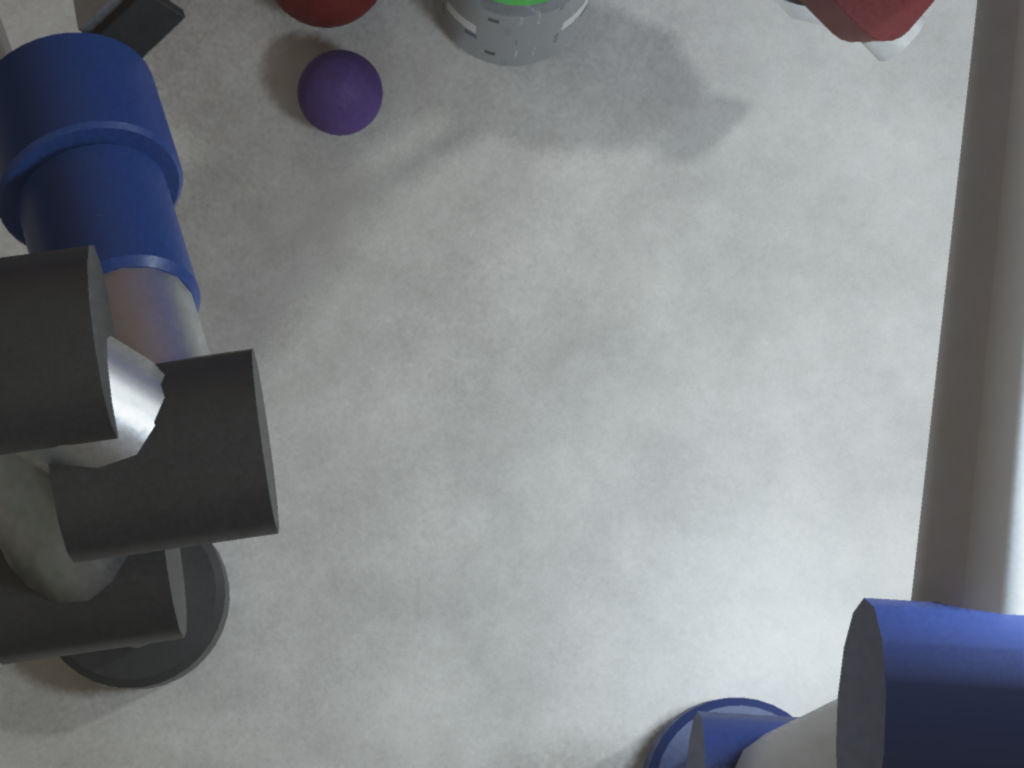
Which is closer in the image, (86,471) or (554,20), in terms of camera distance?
(86,471)

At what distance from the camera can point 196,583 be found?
41.70 inches

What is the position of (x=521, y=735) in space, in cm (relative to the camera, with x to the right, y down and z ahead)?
(0.5, 17.2, 108.9)

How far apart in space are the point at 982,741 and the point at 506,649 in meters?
0.54

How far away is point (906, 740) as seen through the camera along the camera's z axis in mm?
571

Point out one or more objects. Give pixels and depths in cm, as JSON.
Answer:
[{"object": "ball", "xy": [340, 92], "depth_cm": 109.3}]

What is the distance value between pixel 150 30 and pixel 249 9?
238 millimetres

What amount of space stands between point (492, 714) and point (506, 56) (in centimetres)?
32.8

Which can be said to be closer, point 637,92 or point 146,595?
point 146,595

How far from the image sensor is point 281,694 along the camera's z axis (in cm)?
108.7

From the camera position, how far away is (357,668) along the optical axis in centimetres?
109.1

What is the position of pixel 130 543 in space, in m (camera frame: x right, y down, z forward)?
(-0.135, 0.056, 0.786)

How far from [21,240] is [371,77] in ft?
0.86

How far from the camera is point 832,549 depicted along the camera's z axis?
1111 millimetres

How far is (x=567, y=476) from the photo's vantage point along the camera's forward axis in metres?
1.11

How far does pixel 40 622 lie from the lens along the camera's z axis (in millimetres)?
873

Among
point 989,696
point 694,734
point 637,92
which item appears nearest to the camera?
point 989,696

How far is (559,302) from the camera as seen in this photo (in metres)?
1.12
